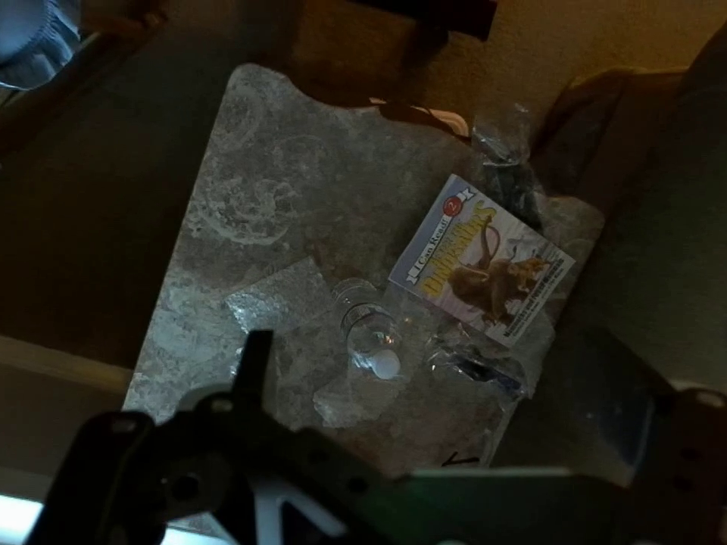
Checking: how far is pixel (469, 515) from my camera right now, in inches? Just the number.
3.3

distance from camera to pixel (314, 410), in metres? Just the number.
0.788

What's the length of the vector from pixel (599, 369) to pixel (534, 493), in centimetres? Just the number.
6.8

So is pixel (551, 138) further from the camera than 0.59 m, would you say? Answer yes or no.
Yes

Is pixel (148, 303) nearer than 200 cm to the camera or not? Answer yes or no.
Yes

